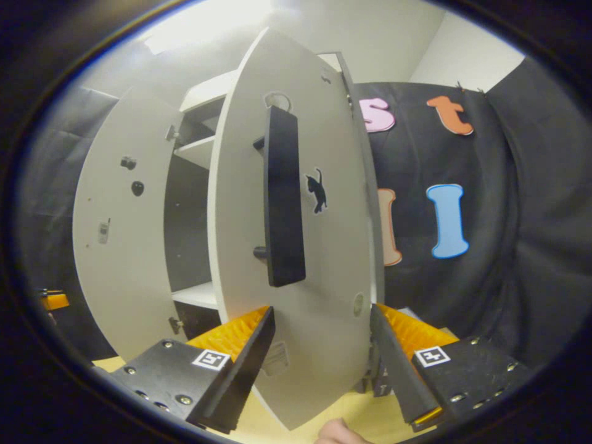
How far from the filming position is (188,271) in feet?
1.763

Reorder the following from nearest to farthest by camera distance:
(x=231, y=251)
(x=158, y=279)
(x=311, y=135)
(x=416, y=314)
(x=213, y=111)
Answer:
(x=231, y=251), (x=311, y=135), (x=158, y=279), (x=213, y=111), (x=416, y=314)

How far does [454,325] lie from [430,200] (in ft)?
2.171

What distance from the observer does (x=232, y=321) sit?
0.373ft

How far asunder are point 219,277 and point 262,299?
0.042 m

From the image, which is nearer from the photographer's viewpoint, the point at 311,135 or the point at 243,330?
the point at 243,330

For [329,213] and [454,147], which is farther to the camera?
[454,147]

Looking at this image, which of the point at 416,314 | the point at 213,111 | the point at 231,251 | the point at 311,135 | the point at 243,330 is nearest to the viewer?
the point at 243,330

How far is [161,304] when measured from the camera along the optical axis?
37.5cm

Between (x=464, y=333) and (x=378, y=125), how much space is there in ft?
3.915

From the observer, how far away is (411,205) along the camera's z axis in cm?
64.2

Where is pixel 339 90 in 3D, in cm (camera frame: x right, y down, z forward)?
(7.6, -29.8, 30.5)

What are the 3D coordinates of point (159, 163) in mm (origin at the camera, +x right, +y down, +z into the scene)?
(-378, -179, 421)

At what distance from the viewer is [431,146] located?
0.621 metres

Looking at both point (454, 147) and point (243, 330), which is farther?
point (454, 147)

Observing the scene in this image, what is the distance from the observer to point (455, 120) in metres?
0.576

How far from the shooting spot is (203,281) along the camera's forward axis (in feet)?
1.965

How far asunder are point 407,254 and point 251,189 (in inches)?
26.78

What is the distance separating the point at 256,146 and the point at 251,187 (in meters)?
0.042

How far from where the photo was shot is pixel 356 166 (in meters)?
0.293

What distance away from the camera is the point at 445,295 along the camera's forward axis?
573mm

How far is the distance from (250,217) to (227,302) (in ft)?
0.235

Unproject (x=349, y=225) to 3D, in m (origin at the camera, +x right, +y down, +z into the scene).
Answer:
(0.072, 0.005, 0.255)
